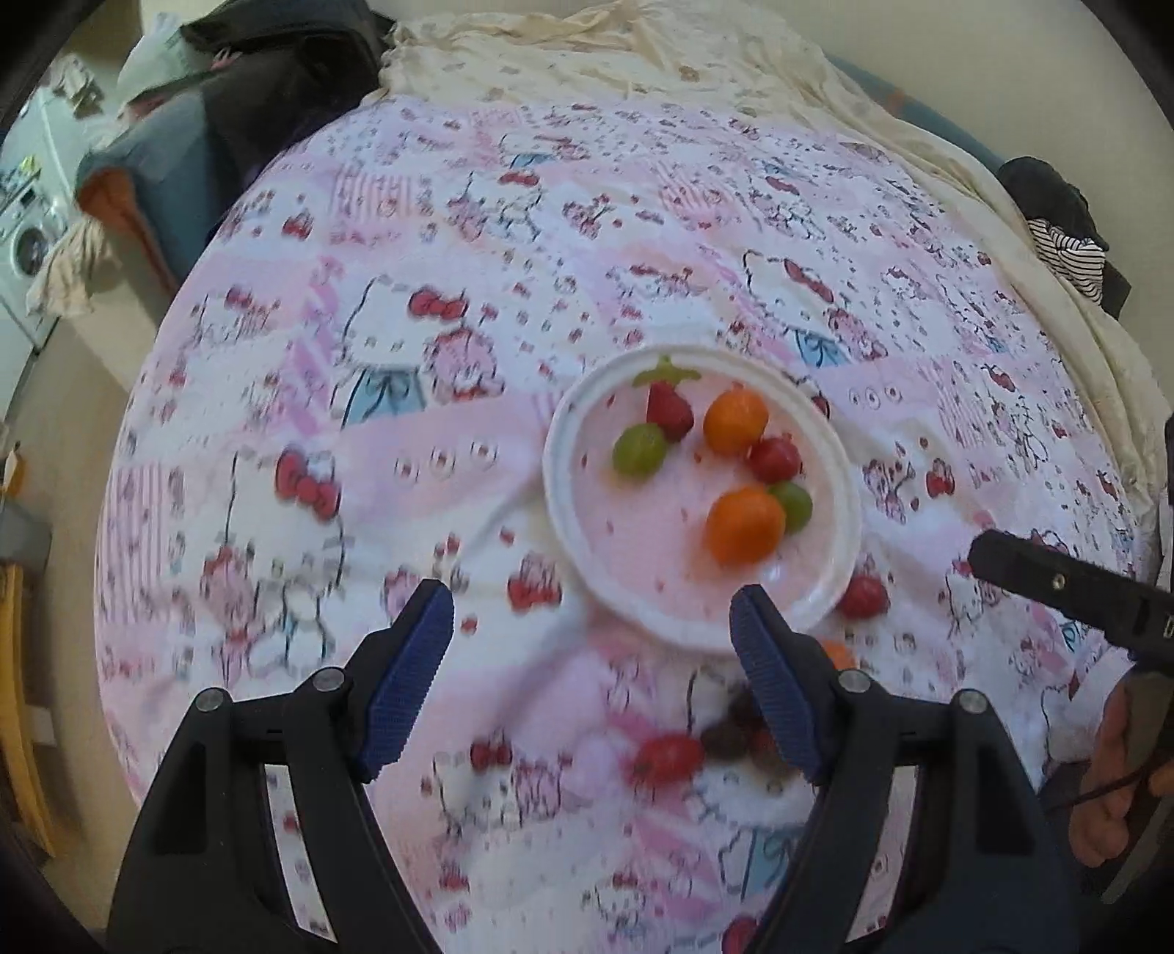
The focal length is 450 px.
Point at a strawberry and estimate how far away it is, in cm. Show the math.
Pixel: (670, 412)
Edge pixels: (648, 393), (689, 429)
Span in pixels = √((689 − 648)² + (429 − 393)²) = 55 px
Real span ≈ 3.3 cm
Distance = focal length × real span / span in pixels = 450 × 3.3 / 55 = 27.0 cm
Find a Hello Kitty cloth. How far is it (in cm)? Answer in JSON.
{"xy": [365, 359], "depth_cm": 25.7}
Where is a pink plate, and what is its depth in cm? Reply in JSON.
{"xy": [629, 538], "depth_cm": 24.8}
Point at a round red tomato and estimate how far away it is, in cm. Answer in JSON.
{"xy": [666, 759], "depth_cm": 17.4}
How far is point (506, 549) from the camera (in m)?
0.228
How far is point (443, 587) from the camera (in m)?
0.109
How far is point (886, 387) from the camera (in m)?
0.307
